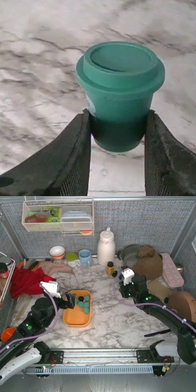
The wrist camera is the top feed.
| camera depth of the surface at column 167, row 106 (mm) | 296 |
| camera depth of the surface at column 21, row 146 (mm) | 297 |
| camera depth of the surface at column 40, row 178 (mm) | 80 |
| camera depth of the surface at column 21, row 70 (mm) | 308 |
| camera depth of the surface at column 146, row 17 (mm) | 311 |
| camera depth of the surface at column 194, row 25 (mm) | 308 |
